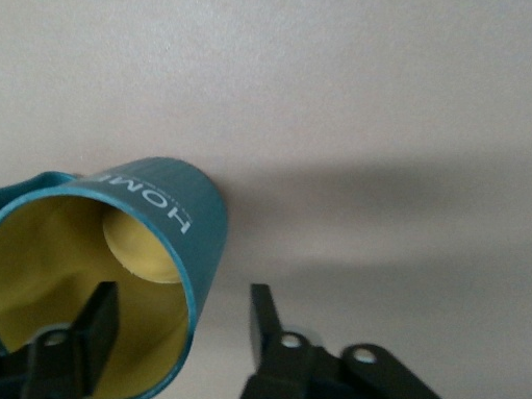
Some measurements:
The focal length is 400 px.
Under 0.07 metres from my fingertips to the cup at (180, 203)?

yep

